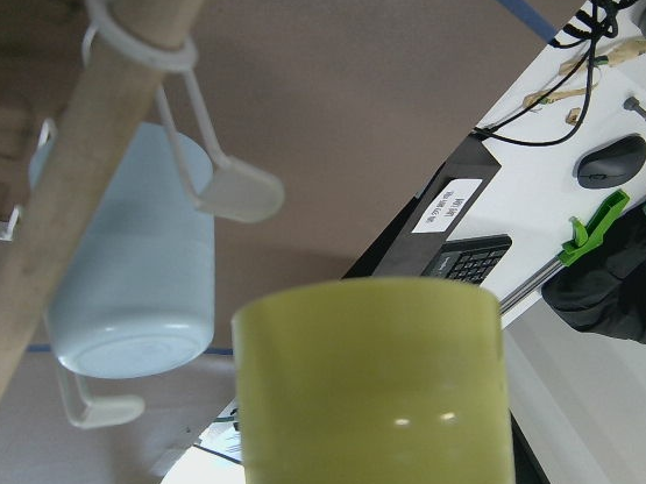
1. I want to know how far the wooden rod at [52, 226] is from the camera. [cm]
It's roughly 11.9 cm from the lens.
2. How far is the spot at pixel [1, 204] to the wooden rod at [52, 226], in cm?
Just about 23.7 cm.
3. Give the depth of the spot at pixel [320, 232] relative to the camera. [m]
Maybe 0.458 m.
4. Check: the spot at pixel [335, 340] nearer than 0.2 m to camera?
Yes
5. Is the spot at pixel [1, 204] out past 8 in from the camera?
Yes
